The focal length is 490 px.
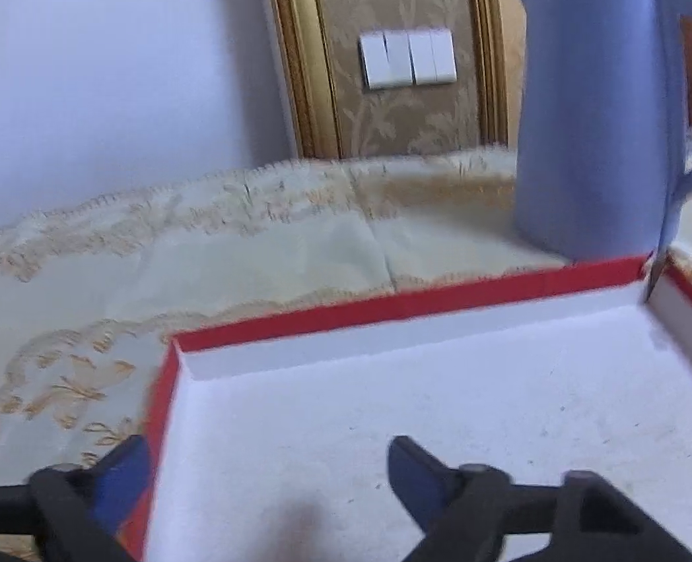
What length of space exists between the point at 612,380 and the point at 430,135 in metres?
0.71

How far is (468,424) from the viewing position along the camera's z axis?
232 mm

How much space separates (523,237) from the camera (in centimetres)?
39.9

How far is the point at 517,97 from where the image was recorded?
0.90 m

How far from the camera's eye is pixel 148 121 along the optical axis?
80.4cm

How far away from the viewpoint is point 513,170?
0.54 m

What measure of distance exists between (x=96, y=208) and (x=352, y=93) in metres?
0.47

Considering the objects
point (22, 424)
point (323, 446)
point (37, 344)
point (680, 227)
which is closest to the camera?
point (323, 446)

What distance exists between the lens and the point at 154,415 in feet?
0.69

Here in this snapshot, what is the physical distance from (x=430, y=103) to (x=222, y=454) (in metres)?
0.77

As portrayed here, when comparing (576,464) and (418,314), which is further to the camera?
(418,314)

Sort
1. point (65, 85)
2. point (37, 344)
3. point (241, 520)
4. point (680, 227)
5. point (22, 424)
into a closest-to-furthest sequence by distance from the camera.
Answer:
1. point (241, 520)
2. point (22, 424)
3. point (37, 344)
4. point (680, 227)
5. point (65, 85)

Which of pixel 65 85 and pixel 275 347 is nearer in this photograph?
pixel 275 347

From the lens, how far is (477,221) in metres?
0.43

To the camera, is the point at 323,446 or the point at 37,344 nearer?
the point at 323,446

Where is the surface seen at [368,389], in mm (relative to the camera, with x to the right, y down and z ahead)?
(13, 57, 257)

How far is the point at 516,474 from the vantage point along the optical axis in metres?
0.20

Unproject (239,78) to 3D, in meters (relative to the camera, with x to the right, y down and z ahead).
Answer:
(-0.180, -0.369, 0.820)

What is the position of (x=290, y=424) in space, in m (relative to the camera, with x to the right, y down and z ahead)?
(-0.027, 0.073, 0.241)

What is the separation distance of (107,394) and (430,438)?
0.19 meters

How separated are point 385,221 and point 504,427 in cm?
25.0

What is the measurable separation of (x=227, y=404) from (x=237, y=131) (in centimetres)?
71.0

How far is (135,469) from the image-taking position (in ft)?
0.38
